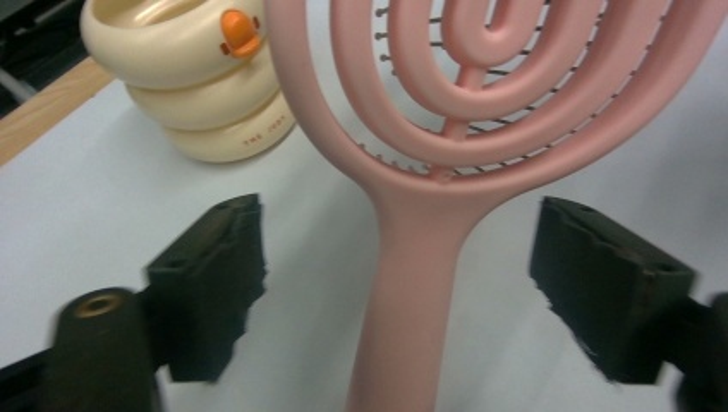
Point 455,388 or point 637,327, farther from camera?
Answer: Point 455,388
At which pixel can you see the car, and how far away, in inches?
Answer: The camera can't see the car from here.
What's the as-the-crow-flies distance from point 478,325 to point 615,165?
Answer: 5.0 inches
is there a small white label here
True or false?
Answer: False
